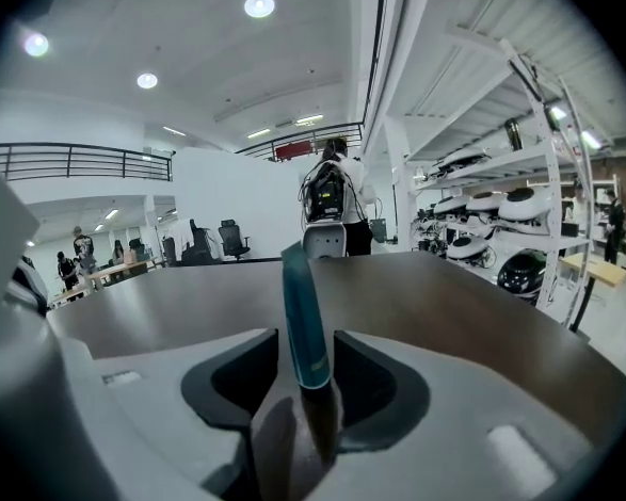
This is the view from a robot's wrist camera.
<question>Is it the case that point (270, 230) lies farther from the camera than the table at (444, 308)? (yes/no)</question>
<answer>yes</answer>
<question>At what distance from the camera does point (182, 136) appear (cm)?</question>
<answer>approx. 480.9 centimeters</answer>
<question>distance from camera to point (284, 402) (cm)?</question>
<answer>approx. 8.8 centimeters</answer>
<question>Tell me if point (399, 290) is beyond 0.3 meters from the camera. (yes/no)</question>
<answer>no</answer>
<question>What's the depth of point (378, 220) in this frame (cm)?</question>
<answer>approx. 545.3 centimeters</answer>
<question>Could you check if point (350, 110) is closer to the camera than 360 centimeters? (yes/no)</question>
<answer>no</answer>
